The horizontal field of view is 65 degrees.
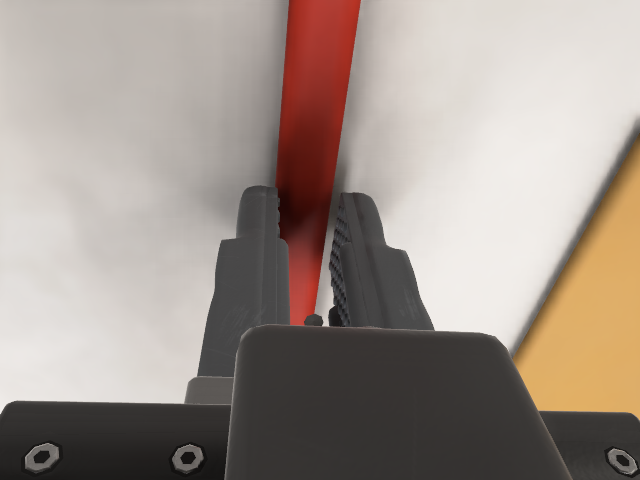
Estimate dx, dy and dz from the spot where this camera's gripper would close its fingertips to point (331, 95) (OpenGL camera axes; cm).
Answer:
(0.8, 3.5, 2.4)

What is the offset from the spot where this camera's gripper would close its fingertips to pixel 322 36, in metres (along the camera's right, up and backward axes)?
(0.005, 0.047, 0.033)

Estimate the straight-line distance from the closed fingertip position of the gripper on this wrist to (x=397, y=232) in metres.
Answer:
0.038

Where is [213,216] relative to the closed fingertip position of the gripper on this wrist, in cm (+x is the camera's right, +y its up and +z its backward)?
(-3.1, 0.4, -1.0)

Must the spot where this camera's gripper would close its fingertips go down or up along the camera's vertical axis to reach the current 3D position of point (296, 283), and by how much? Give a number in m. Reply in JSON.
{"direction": "down", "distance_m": 0.019}

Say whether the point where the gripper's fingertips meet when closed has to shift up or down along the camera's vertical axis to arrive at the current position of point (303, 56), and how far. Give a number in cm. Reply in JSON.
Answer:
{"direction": "up", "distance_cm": 4.3}

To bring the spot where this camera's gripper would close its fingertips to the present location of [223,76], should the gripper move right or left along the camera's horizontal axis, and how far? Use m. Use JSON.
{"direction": "left", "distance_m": 0.023}

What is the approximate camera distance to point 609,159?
0.166 m

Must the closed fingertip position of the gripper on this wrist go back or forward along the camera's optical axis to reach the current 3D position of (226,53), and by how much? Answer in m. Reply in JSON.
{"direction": "back", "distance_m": 0.019}

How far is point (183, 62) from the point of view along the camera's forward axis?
0.140 metres

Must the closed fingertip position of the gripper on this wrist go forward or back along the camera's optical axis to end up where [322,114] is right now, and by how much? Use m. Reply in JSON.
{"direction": "back", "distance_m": 0.022}

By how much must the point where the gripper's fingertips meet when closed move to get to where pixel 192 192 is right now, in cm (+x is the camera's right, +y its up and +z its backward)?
(-3.7, 1.1, -0.5)

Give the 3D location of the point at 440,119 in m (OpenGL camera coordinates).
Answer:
(0.037, 0.037, -0.154)

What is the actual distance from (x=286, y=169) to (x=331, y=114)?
21mm

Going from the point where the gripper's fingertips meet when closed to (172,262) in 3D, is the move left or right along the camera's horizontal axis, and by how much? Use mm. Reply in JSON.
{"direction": "left", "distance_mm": 48}

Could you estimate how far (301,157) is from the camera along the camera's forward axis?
0.143 metres

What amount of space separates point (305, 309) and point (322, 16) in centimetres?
9.7

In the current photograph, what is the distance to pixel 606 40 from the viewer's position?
0.144 m

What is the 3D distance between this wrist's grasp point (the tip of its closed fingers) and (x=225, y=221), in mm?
30
